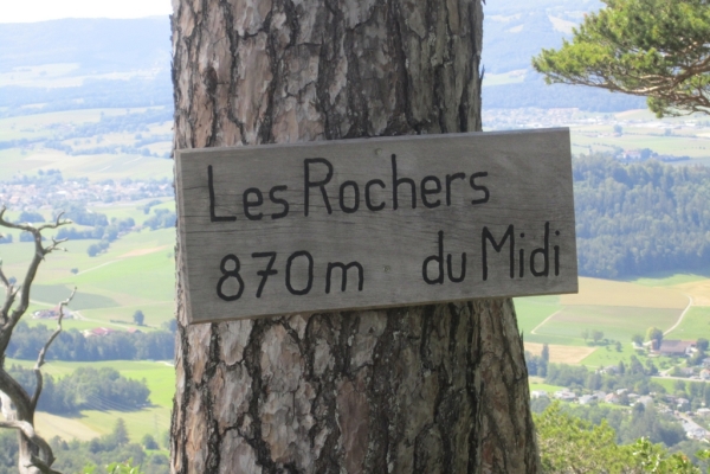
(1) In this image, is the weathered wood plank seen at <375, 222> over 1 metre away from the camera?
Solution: yes
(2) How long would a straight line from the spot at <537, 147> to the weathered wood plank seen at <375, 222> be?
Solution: 0.22 metres
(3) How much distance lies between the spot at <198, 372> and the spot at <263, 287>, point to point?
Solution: 0.14 metres
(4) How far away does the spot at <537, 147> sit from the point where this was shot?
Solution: 1.44 metres
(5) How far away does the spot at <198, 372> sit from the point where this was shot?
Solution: 1.44 metres
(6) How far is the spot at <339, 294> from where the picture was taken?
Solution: 1.43 metres
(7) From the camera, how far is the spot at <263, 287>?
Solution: 1.43 metres
